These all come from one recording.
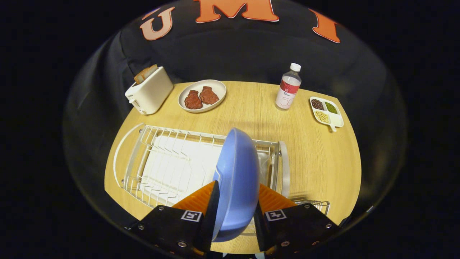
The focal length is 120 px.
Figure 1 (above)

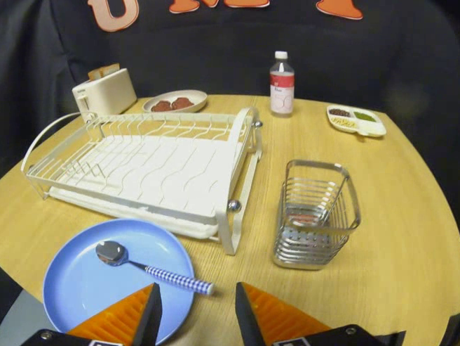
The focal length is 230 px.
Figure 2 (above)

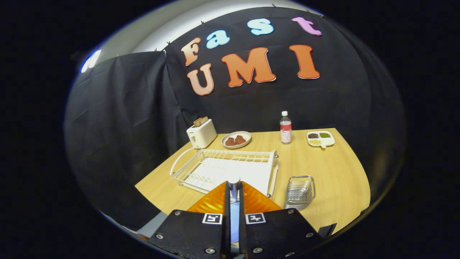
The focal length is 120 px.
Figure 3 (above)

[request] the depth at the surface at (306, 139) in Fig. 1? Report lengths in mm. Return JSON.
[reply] {"estimate_mm": 313}
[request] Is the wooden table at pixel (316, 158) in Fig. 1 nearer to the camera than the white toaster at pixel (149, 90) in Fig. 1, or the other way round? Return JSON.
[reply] {"estimate": "wooden table"}
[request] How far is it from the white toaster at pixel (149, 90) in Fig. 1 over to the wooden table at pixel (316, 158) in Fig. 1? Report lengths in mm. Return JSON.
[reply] {"estimate_mm": 628}
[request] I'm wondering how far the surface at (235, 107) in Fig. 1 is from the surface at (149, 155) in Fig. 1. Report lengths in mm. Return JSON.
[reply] {"estimate_mm": 346}
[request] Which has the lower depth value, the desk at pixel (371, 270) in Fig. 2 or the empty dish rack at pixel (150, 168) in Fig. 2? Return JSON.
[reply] {"estimate": "desk"}
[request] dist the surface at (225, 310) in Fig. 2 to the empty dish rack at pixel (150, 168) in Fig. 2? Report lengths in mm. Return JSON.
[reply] {"estimate_mm": 290}
